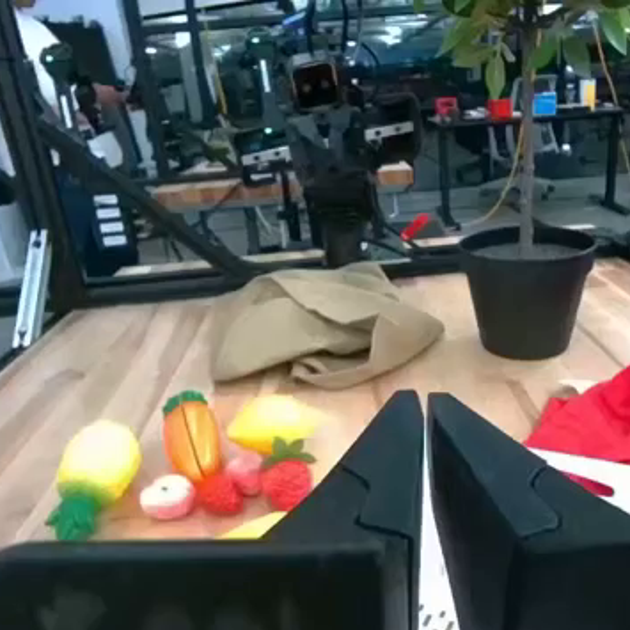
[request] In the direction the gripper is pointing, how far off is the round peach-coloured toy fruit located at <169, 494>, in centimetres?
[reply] 19.5 cm
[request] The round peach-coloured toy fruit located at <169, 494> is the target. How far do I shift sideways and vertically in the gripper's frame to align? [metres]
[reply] 0.141 m to the left / 0.167 m down
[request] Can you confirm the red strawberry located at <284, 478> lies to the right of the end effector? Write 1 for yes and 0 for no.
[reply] 0
